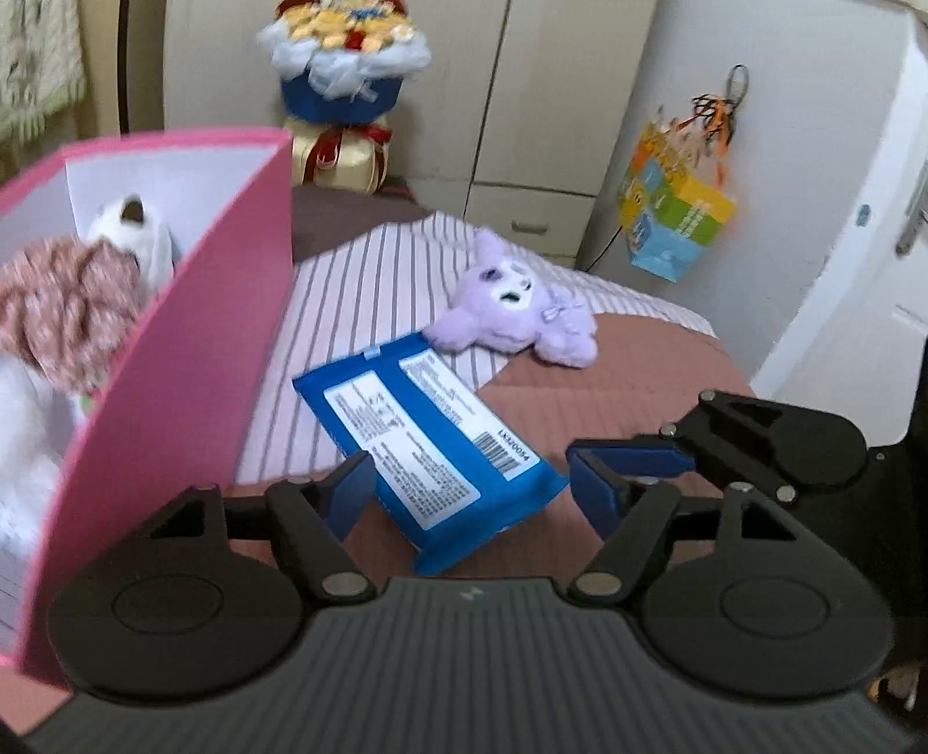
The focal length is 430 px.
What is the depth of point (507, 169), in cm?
93.9
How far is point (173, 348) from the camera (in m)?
0.110
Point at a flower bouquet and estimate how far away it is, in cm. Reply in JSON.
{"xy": [343, 64], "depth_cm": 47.1}
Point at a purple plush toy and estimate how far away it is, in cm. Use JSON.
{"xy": [517, 308], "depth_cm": 25.8}
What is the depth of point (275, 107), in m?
0.703
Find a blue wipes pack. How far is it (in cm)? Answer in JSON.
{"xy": [430, 447], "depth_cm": 19.1}
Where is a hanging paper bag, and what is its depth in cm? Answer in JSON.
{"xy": [673, 209], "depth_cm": 60.8}
